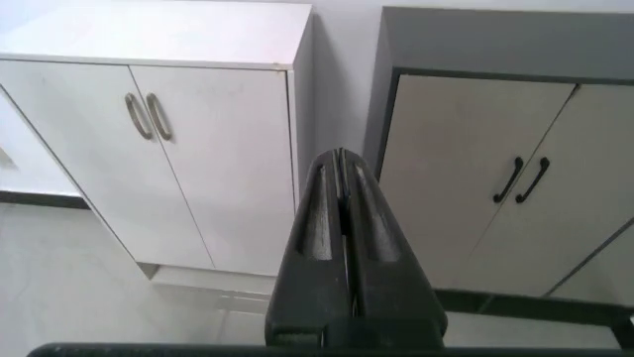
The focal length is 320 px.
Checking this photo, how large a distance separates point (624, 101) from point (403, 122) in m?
0.383

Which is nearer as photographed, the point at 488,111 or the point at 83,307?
the point at 488,111

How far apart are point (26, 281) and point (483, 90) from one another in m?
1.462

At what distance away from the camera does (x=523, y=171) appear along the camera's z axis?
69.3 cm

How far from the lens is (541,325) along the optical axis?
1097 millimetres

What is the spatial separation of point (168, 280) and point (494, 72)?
1.116m

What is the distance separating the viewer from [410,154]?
2.175 ft

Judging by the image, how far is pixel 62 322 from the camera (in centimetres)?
101.3

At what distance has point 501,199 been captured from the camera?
0.758m

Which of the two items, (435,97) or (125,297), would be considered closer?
(435,97)

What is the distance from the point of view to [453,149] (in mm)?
647

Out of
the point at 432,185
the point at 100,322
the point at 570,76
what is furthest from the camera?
the point at 100,322

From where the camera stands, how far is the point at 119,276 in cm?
109.8

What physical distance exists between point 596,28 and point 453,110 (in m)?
0.375

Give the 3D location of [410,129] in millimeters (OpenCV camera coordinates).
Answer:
(183, -88, 614)

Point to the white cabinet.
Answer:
(178, 129)

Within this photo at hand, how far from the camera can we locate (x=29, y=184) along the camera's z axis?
129.0cm

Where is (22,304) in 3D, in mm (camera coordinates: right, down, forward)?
(-952, 423, 1038)
